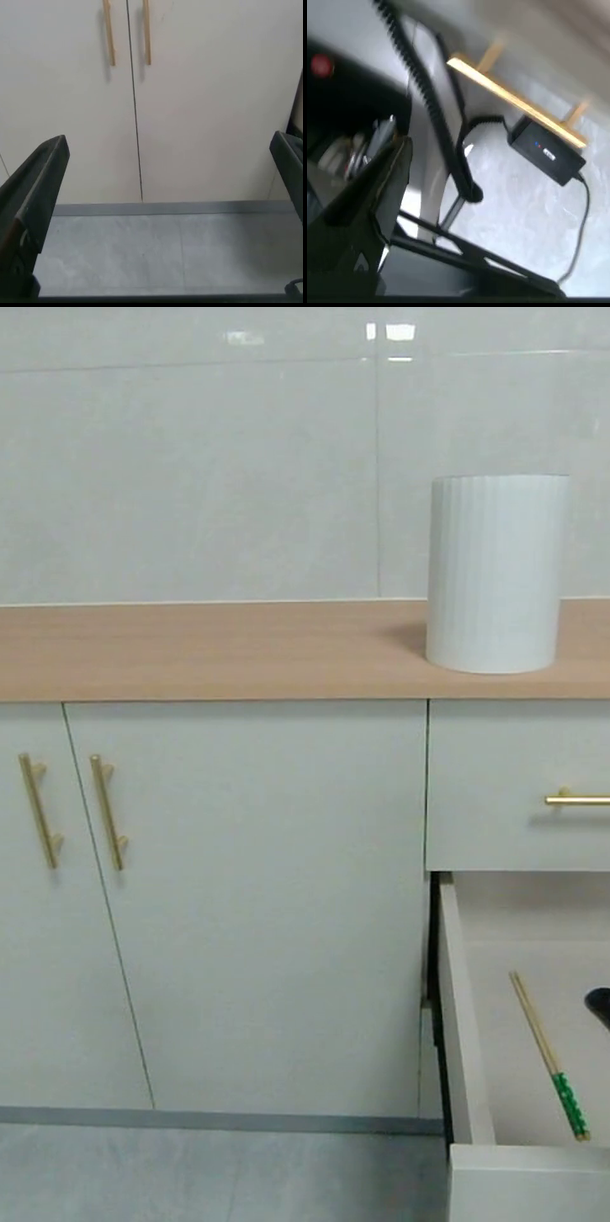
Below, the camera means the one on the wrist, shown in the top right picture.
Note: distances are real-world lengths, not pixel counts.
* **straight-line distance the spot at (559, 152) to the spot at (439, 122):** 0.366m
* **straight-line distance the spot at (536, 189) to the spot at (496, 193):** 0.113m
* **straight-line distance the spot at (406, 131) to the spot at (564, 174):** 0.446m
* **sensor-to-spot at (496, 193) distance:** 0.754m
